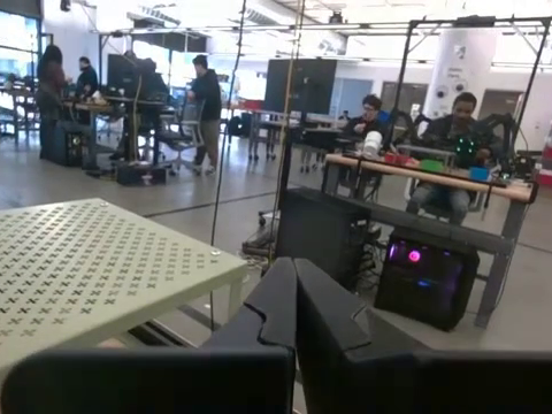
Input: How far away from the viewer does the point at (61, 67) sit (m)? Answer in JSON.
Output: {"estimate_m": 4.21}
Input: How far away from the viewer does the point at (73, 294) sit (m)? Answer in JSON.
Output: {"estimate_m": 0.23}
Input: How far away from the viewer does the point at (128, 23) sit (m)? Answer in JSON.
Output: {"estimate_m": 4.43}
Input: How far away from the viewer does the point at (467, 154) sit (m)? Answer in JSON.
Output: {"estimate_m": 2.39}
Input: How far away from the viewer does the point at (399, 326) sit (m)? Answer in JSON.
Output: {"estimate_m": 2.12}
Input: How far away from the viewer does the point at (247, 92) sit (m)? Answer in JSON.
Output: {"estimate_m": 4.64}
